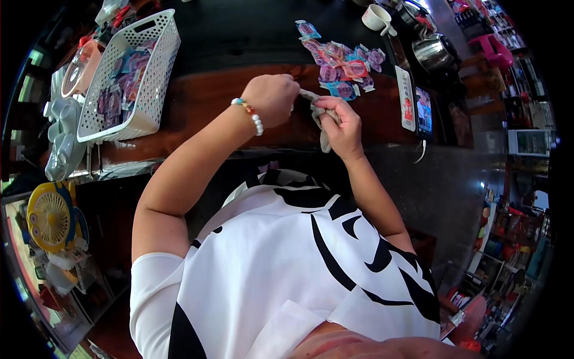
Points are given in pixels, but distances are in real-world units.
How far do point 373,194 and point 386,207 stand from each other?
3.9 cm

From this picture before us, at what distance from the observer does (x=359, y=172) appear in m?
0.328

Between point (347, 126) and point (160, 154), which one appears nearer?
point (347, 126)

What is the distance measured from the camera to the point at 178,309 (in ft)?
0.412

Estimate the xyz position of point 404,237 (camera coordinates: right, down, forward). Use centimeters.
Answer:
(24.9, 11.0, 30.0)

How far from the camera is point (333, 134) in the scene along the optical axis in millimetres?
302

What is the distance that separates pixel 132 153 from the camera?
316 mm

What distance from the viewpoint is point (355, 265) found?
19.0 cm

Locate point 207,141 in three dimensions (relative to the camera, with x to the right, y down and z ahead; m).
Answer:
(-0.096, -0.054, 0.222)

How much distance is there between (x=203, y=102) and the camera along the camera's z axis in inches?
13.33

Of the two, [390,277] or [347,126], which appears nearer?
[390,277]

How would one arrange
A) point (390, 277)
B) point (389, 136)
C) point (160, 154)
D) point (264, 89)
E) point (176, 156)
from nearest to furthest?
point (390, 277), point (176, 156), point (264, 89), point (160, 154), point (389, 136)

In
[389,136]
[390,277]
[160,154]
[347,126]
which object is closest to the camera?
[390,277]

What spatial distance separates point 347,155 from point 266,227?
199 mm

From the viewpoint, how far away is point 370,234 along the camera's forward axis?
0.742ft

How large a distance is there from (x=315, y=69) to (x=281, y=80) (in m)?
0.162

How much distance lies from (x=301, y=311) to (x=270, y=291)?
4.4 cm

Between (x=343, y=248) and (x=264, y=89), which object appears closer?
(x=343, y=248)

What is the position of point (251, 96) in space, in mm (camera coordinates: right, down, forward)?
(-42, -123, 238)

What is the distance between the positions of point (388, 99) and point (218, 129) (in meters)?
0.402

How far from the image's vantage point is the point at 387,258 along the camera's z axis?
0.199 metres

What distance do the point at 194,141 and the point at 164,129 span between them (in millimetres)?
189

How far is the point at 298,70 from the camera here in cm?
34.8
